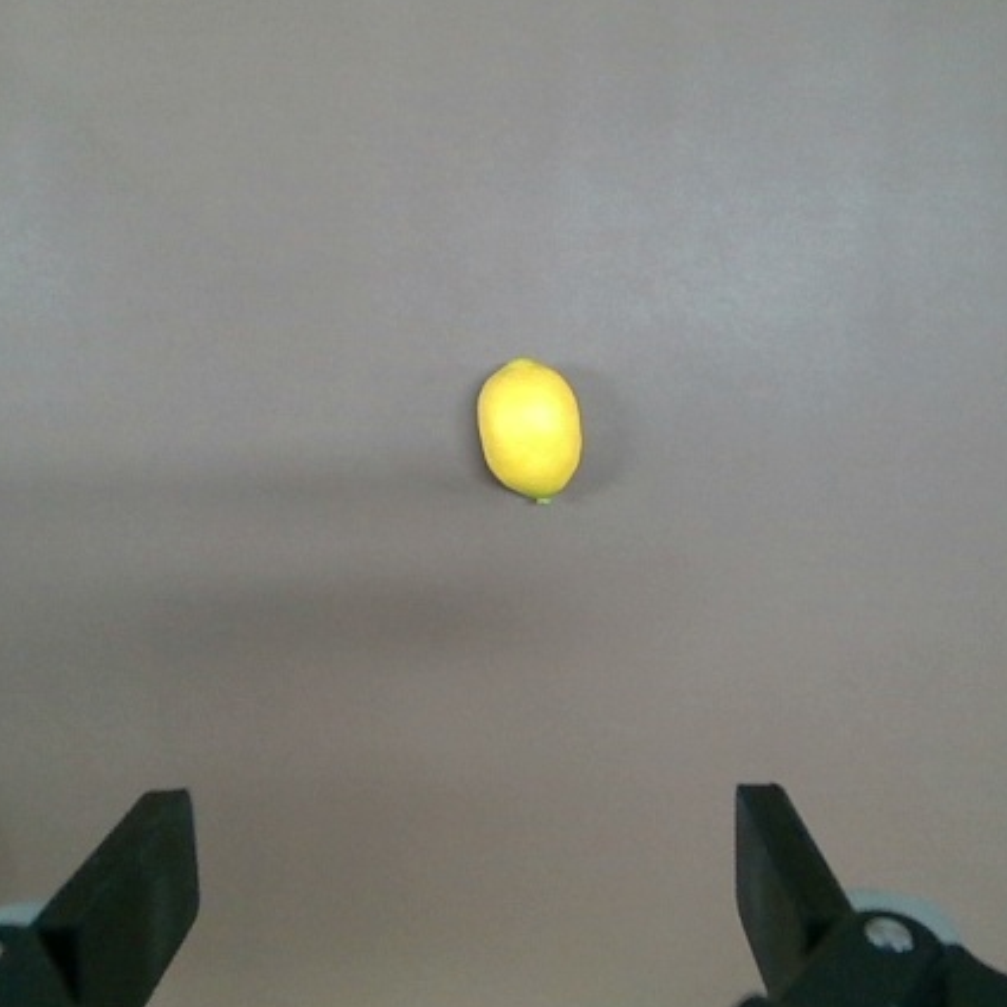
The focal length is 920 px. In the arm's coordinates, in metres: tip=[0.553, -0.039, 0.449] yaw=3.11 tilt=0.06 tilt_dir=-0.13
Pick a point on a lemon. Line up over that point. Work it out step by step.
Lemon: at (526, 412)
Where the gripper would land: (545, 489)
Error right in the image ≈ -0.011 m
Error up in the image ≈ 0.048 m
Image right, in the arm's axes = (cos(yaw), sin(yaw)) = (cos(3.11), sin(3.11)) = (-1.000, 0.032)
Image up, in the arm's axes = (-sin(yaw), cos(yaw)) = (-0.032, -1.000)
Move = error right × image right + error up × image up = -0.011 × (-1.000, 0.032) + 0.048 × (-0.032, -1.000) = (0.009, -0.048) m
Goal = tip + move = (0.553, -0.039) + (0.009, -0.048) = (0.562, -0.087) m
Distance to move = √(0.009² + (-0.048)²) = 0.049 m
Lined up already (within 0.02 m)? 0.049 ≥ 0.02, so no
